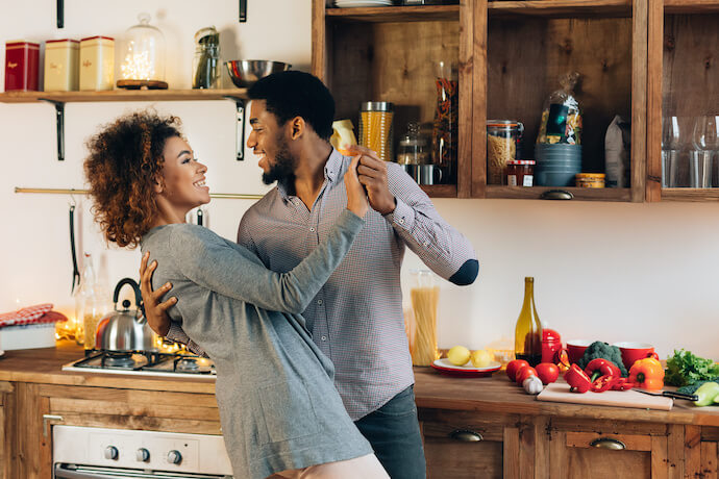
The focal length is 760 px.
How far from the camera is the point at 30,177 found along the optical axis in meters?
3.11

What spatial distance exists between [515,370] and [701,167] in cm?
84

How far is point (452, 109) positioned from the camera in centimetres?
247

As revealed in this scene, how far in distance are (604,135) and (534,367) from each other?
0.80 meters

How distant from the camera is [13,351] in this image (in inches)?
108

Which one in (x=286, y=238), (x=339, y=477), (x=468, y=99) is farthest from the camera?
(x=468, y=99)

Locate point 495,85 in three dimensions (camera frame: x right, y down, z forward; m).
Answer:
(0.47, -0.54, 2.64)

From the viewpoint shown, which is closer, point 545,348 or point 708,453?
point 708,453

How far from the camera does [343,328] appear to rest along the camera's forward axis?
6.13 ft

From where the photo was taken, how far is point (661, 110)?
2.25 meters

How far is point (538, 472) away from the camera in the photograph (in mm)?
2119

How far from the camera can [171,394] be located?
234 cm

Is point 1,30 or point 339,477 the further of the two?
point 1,30

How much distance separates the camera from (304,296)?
59.8 inches

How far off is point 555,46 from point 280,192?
119cm

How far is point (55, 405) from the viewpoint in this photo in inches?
95.2

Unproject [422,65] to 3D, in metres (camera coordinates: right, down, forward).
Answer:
(0.22, -0.62, 2.69)

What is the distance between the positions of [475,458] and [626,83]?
1.32 m

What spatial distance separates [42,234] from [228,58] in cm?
106

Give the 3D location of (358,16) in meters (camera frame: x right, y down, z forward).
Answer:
(0.00, -0.73, 2.49)

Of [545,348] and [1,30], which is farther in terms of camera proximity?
[1,30]

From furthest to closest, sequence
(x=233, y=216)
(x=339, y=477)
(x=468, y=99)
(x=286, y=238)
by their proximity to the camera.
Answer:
(x=233, y=216) > (x=468, y=99) > (x=286, y=238) > (x=339, y=477)

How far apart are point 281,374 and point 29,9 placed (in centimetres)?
231
